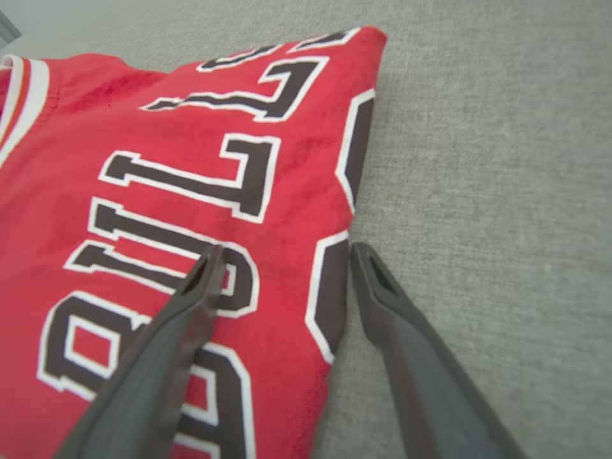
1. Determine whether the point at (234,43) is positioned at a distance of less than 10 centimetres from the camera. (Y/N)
N
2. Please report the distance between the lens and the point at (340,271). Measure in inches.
3.7
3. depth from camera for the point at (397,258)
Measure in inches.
3.9
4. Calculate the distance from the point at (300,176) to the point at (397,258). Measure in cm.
3.9
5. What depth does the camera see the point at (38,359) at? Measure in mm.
82
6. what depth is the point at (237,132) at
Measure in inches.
4.1
